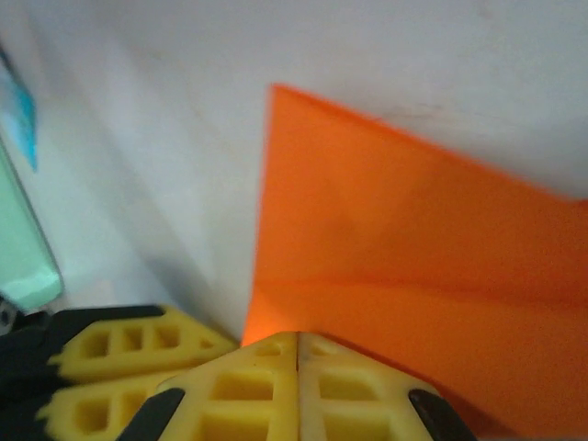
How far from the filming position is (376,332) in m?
0.08

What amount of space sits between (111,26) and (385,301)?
0.14m

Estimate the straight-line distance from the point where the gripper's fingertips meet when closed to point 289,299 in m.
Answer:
0.01

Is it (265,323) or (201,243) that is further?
(201,243)

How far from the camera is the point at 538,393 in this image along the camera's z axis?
0.203 ft

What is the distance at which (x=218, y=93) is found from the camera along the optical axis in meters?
0.10

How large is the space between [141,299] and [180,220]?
0.310ft

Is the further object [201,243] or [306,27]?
[201,243]

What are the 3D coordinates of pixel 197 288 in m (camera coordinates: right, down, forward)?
(-0.041, 0.029, 0.155)

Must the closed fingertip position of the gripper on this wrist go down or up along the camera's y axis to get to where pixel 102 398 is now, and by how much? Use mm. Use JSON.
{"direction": "down", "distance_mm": 23}

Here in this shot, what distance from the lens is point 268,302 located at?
0.11 m

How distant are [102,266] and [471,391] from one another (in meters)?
0.25

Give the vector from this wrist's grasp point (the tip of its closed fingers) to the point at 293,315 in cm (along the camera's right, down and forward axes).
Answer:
(-0.1, -0.7, 0.6)

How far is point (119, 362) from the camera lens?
123 mm

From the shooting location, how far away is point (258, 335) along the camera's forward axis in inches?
4.44

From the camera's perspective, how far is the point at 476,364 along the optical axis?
67mm

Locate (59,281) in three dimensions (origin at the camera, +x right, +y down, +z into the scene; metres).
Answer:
(-0.251, 0.066, 0.385)

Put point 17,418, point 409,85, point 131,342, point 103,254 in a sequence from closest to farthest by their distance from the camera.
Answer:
point 409,85
point 17,418
point 131,342
point 103,254

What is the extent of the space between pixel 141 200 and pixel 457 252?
141 millimetres

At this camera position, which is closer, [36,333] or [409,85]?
[409,85]

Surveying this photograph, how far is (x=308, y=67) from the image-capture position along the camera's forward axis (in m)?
0.08

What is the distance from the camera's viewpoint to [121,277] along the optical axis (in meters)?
0.23

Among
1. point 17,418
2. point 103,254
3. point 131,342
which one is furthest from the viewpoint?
point 103,254

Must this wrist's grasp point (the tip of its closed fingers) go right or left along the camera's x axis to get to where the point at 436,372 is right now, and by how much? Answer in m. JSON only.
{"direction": "right", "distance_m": 0.028}

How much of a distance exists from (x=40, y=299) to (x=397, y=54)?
0.45 metres

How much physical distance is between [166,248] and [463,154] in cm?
13.5

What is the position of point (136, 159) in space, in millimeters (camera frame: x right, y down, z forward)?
(-67, -26, 155)
